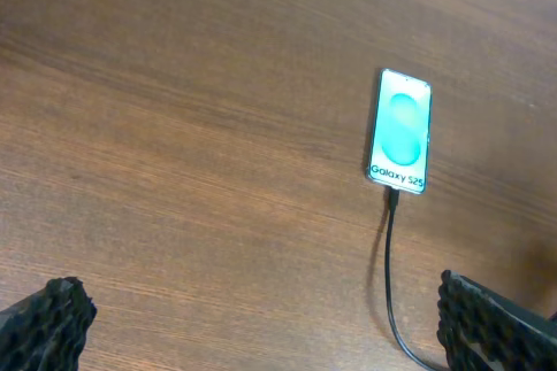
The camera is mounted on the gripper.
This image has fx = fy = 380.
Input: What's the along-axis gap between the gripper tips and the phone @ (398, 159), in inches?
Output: about 12.2 in
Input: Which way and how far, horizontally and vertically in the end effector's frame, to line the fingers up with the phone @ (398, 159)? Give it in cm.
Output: 14.6 cm right, then 10.7 cm down
